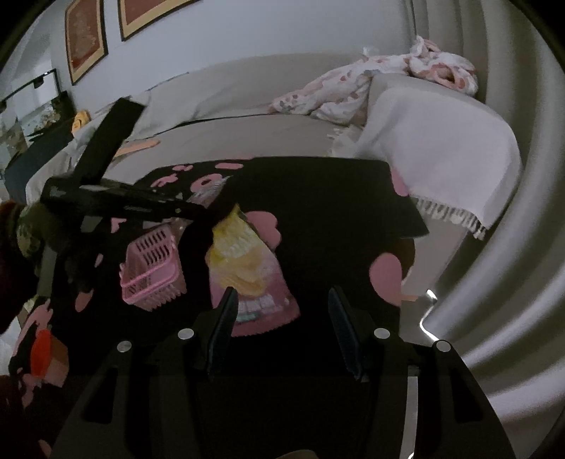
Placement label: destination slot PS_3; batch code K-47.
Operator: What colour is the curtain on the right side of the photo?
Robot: The curtain is grey.
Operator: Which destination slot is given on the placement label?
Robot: The destination slot given is PS_3.
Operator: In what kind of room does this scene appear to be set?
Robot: A living room
Operator: please estimate depth for the white fringed throw @ (441,151)
Use cm.
Robot: about 27.5cm
Operator: What is the depth value of the yellow-and-pink packet @ (247,275) (cm)?
Robot: about 16.8cm
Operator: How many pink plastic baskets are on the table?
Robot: One
Operator: how far away is pixel (159,233) from the camera in this shot
Use cm.
Robot: about 20.4cm
